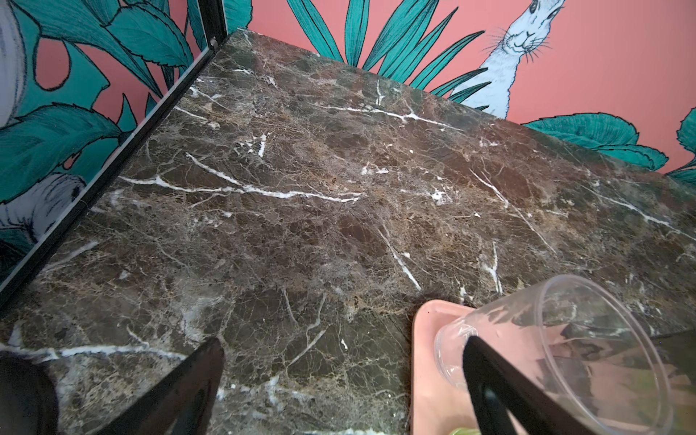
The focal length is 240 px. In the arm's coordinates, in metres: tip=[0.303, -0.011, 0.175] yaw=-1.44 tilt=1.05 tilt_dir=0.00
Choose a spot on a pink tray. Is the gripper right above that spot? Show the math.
Pink tray: pixel (440, 404)
Spot straight below the gripper: (299, 366)
Error right in the picture ≈ 0.139 m
Error up in the picture ≈ -0.029 m
Picture right, in the arm's axes = (cos(yaw), sin(yaw)) = (cos(-1.44), sin(-1.44)) = (0.130, -0.991)
Picture up, in the arm's axes = (-sin(yaw), cos(yaw)) = (0.991, 0.130)
Move = error right × picture right + error up × picture up = 0.139 × (0.130, -0.991) + (-0.029) × (0.991, 0.130) = (-0.011, -0.142) m
New position = tip + move = (0.303, -0.011) + (-0.011, -0.142) = (0.292, -0.153) m
Distance to move = √((-0.011)² + (-0.142)²) = 0.142 m
Lined up (within 0.02 m)? 0.142 ≥ 0.02, so no
